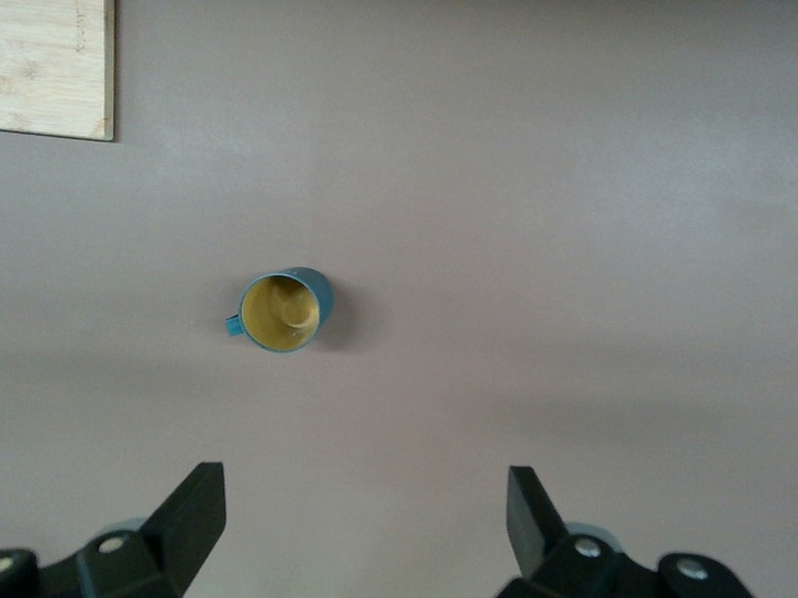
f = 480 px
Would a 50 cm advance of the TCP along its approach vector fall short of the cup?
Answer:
No.
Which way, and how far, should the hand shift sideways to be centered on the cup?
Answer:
Best guess: 12.2 cm to the left.
